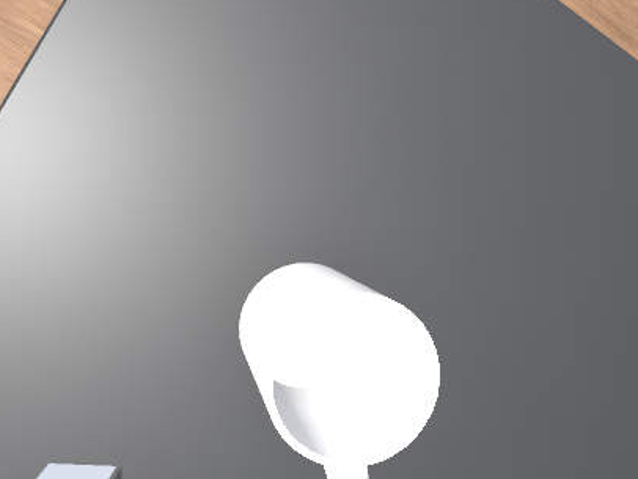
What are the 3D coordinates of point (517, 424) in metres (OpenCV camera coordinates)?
(0.112, 0.105, 0.420)

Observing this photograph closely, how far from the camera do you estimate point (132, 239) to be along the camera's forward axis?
37.4 centimetres

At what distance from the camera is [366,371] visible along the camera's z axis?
369mm

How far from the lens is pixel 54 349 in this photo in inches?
14.56

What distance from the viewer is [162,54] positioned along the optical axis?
370 millimetres

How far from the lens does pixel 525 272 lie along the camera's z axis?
0.414 metres

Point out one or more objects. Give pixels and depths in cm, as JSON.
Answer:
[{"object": "mug", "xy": [338, 371], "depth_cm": 39.4}]

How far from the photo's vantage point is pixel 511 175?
409mm

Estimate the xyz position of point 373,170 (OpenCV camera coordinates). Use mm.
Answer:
(28, -36, 394)

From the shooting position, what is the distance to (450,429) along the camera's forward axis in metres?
0.413

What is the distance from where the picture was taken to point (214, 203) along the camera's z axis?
38.0 centimetres
